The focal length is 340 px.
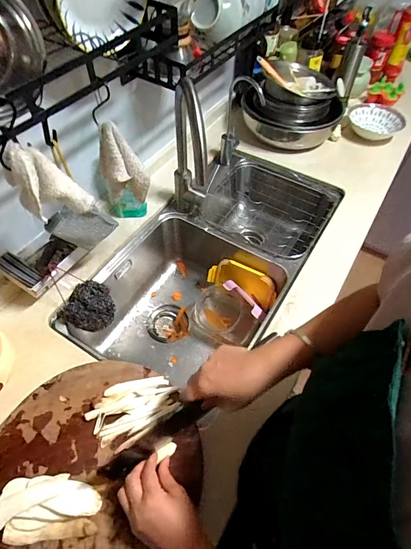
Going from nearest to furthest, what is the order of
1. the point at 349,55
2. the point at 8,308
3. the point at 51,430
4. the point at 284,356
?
the point at 284,356 → the point at 51,430 → the point at 8,308 → the point at 349,55

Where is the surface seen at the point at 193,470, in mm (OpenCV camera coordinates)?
(-18, 291, 507)

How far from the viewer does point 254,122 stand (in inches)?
38.00

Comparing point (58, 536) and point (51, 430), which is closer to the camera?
point (58, 536)

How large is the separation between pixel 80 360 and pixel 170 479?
0.930 feet

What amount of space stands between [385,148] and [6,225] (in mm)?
1028

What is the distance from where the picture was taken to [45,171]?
1.480 ft

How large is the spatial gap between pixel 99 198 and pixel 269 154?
511mm

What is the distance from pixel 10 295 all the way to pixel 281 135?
79.1cm

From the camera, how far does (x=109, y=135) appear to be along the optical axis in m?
0.554

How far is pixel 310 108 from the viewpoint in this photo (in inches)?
36.83

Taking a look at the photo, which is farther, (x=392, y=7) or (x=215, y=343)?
(x=392, y=7)

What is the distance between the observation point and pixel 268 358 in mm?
445

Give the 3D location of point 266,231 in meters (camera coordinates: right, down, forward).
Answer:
(0.185, -0.130, 1.037)

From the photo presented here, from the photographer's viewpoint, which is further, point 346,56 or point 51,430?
point 346,56

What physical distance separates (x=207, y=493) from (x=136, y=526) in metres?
0.136

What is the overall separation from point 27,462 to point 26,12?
0.607m

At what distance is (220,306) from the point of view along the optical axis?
89.0 centimetres

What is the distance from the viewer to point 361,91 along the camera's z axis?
112.5 centimetres

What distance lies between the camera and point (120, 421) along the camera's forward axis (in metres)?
0.535

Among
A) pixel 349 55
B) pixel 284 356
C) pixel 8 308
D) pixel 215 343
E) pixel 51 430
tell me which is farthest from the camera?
pixel 349 55

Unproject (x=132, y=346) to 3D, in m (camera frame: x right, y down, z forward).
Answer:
(-0.187, 0.184, 0.877)

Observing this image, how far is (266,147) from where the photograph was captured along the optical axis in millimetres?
1014
